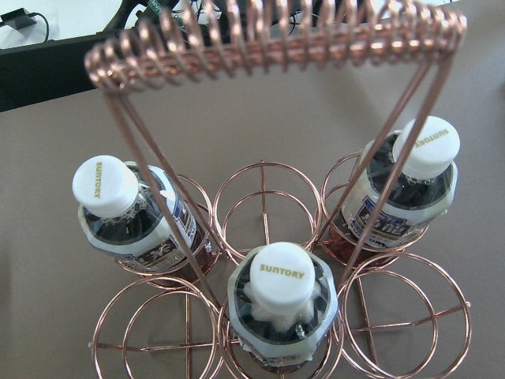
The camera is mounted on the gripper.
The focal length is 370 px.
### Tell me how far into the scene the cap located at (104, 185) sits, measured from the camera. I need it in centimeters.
19 centimeters

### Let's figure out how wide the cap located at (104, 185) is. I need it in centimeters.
3 centimeters

